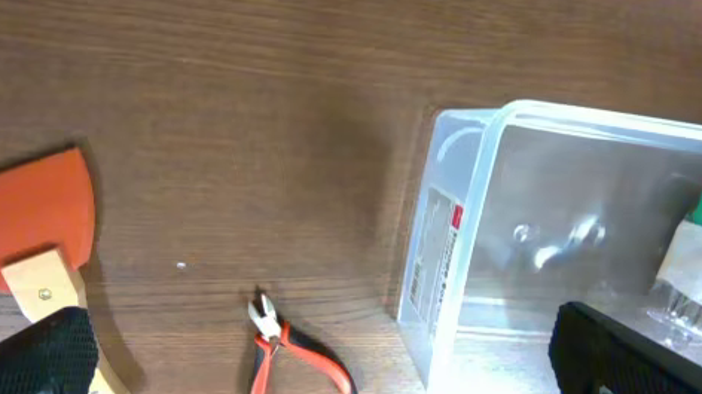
Teleop check — nudging the hand 100 millimeters forward, would it still be short of the orange scraper located at 9,220?
=> yes
Is the orange scraper located at 9,220 on the gripper's right or left side?
=> left
